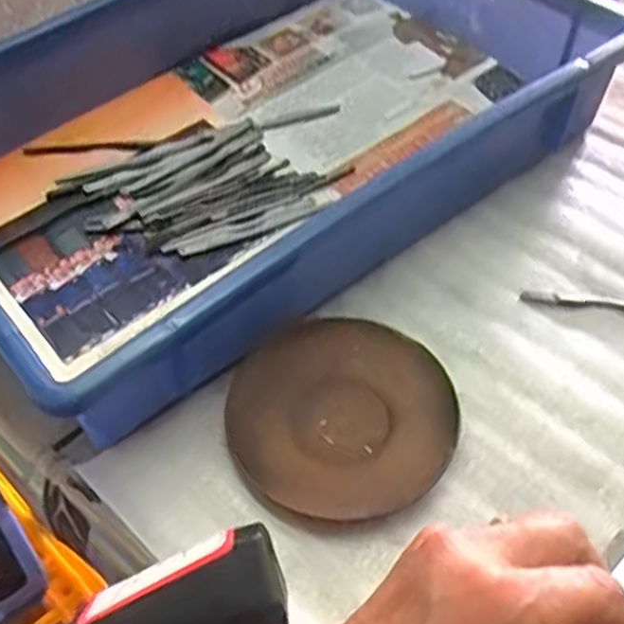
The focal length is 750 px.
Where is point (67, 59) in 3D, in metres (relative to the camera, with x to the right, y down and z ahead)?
(-0.164, -0.169, 0.507)

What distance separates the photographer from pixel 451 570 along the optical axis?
0.228 m

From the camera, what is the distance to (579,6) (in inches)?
20.02

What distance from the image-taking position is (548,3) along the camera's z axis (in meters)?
0.522

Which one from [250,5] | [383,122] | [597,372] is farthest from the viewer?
[250,5]

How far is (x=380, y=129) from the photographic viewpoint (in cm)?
53.3

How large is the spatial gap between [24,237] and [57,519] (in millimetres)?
194

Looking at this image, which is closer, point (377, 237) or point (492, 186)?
point (377, 237)

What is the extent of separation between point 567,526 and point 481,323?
0.598 feet

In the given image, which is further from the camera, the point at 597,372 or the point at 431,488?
the point at 597,372

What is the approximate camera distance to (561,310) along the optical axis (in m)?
0.434

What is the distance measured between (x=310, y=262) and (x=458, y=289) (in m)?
0.101

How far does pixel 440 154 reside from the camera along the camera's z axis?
408 millimetres

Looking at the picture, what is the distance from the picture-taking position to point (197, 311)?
347 mm

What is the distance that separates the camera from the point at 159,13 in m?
0.533

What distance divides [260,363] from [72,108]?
26.4cm

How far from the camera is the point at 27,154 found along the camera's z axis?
532 millimetres

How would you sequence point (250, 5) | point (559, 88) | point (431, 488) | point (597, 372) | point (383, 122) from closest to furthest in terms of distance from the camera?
1. point (431, 488)
2. point (597, 372)
3. point (559, 88)
4. point (383, 122)
5. point (250, 5)

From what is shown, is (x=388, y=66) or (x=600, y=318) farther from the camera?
(x=388, y=66)

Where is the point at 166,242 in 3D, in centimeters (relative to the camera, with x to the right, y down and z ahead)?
(-9.1, -4.3, 46.6)

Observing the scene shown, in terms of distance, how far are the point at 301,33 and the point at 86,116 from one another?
7.38 inches

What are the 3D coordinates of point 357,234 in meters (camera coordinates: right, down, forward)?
(0.024, -0.042, 0.408)

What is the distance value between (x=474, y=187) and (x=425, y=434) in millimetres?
174
